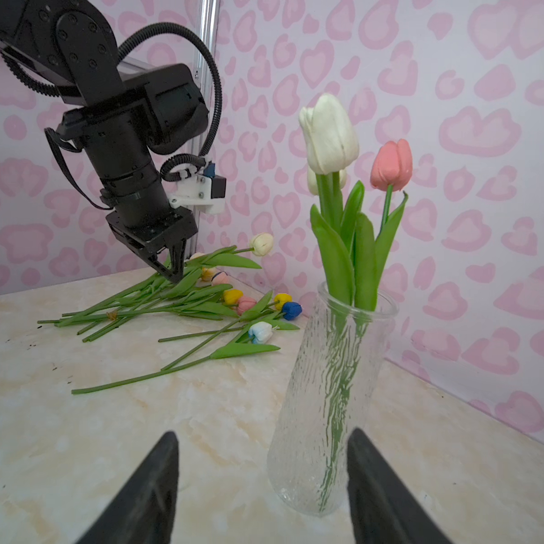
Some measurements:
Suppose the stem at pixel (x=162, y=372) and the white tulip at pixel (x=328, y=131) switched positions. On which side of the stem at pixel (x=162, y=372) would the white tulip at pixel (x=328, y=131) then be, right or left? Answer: left
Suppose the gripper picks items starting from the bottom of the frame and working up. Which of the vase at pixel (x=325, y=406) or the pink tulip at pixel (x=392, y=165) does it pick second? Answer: the pink tulip
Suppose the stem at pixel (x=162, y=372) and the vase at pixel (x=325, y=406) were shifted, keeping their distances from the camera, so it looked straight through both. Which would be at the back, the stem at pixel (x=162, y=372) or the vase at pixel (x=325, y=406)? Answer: the stem
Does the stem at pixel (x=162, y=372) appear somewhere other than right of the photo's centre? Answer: yes
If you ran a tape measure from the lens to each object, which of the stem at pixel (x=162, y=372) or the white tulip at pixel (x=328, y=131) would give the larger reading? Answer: the stem
